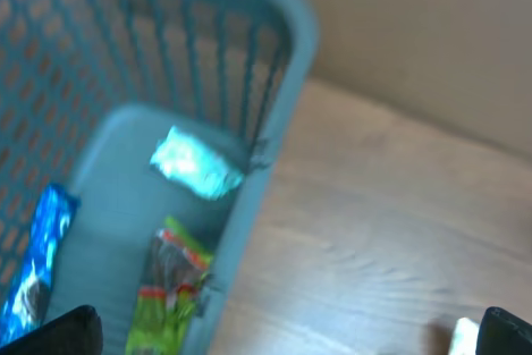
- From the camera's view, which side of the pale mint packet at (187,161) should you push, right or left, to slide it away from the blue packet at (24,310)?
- Left.
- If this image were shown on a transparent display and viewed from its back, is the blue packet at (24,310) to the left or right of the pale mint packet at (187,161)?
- Right.
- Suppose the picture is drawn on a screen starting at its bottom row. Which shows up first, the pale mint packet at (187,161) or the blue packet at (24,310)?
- The blue packet.
